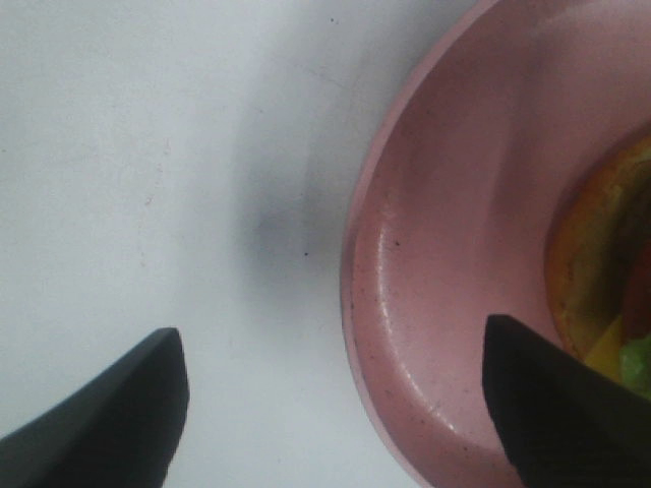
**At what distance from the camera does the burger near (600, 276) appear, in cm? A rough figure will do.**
16 cm.

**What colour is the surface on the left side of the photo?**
Light grey or white

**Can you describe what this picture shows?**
A pink plate holding what looks like a toy burger sits on a pale surface, with two dark gripper fingers at the bottom of the view.

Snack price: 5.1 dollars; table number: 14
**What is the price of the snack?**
The snack costs 5.1 dollars.

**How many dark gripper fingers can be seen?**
Two

